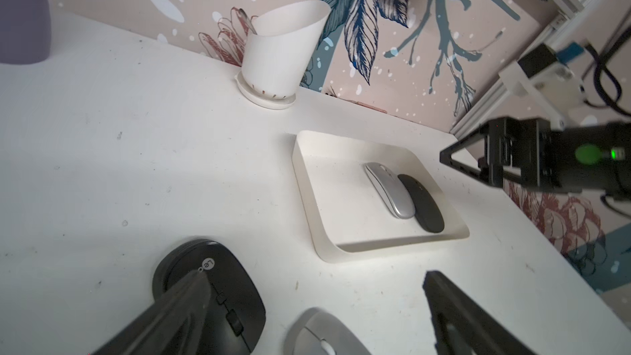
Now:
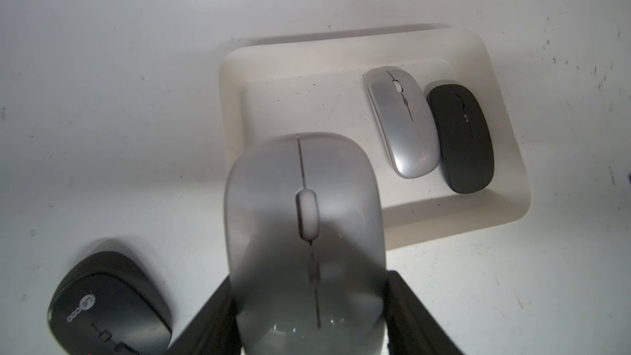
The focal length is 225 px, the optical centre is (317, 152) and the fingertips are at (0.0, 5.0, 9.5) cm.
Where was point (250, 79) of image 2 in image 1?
[302, 152]
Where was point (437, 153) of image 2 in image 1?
[413, 207]
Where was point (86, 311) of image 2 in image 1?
[207, 271]
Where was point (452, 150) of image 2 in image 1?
[422, 204]
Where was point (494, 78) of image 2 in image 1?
[427, 172]
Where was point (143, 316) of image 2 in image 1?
[249, 290]
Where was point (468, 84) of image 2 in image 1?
[413, 176]
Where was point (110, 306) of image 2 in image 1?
[225, 272]
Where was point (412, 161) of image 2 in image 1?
[404, 207]
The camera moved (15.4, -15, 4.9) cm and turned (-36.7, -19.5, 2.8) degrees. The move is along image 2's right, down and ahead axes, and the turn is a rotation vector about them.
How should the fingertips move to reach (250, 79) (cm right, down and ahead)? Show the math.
In image 1: (302, 152)
Lens distortion: small
With the camera's turn undone = (302, 152) rotated by (36.7, 19.5, -2.8) degrees = (385, -23)
Disparity in x = 385 - 250 = 135 px
Pixels from centre = 385 - 317 = 68 px
Depth = (focal length · move right - pixels from centre · move ahead) / disparity = (225 · 15.4 - 68 · 4.9) / 135 = (3465 - 333.2) / 135 = 3131.8 / 135 = 23.2 cm
Right of the camera ≈ -7.0 cm
Down from the camera ≈ -7.1 cm
From the fingertips = (right, down, depth) - fingertips = (-7.0, -7.1, 23.2) - (0.0, 5.0, 9.5) = (-7.0, -12.1, 13.7) cm
Is that point where the fingertips would close? no
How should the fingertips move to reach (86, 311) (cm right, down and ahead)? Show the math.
In image 1: (207, 271)
Lens distortion: small
With the camera's turn undone = (207, 271) rotated by (36.7, 19.5, -2.8) degrees = (301, 115)
Disparity in x = 301 - 86 = 215 px
Pixels from centre = 301 - 317 = -16 px
Depth = (focal length · move right - pixels from centre · move ahead) / disparity = (225 · 15.4 - (-16) · 4.9) / 215 = (3465 - (-78.4)) / 215 = 3543.4 / 215 = 16.5 cm
Right of the camera ≈ -17.0 cm
Down from the camera ≈ 10.9 cm
From the fingertips = (right, down, depth) - fingertips = (-17.0, 10.9, 16.5) - (0.0, 5.0, 9.5) = (-17.0, 5.9, 7.0) cm
Is that point where the fingertips would close? no
